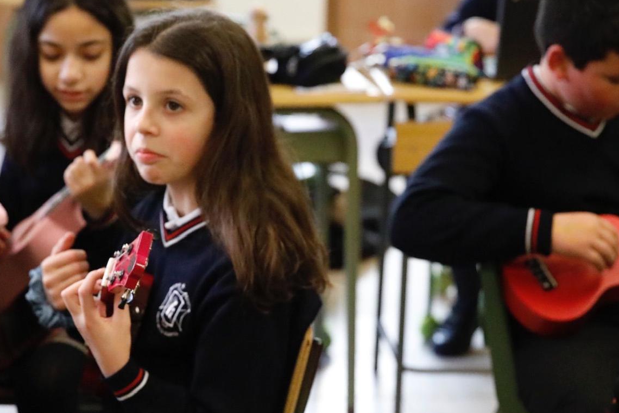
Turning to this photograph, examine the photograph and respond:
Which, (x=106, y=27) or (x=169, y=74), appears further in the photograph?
(x=106, y=27)

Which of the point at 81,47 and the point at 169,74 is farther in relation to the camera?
the point at 81,47

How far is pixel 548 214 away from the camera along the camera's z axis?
1935mm

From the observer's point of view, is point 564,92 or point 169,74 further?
point 564,92

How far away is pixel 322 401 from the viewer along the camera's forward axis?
9.44 feet

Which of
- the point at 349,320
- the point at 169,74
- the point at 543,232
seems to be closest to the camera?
the point at 169,74

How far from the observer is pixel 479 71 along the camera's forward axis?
2.99 m

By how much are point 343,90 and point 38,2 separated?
2.89 ft

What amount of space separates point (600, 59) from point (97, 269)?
3.24 feet

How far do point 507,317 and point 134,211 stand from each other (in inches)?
27.4

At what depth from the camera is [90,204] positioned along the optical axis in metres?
1.82

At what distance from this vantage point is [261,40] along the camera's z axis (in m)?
2.96

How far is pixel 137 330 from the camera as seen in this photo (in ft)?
4.87

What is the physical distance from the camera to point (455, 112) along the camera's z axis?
3146mm

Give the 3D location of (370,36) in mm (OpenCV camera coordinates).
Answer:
(309, -868, 6166)

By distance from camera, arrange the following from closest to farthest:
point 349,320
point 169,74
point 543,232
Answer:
point 169,74 → point 543,232 → point 349,320

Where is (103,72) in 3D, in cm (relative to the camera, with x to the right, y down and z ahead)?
(-35, -23, 204)

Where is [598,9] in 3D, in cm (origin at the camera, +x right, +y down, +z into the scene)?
(47, -32, 196)

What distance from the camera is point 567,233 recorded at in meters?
1.91

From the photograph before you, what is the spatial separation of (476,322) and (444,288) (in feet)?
1.27

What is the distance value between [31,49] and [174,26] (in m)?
0.65

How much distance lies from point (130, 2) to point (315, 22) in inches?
108

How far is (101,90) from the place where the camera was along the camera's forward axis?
2040 millimetres
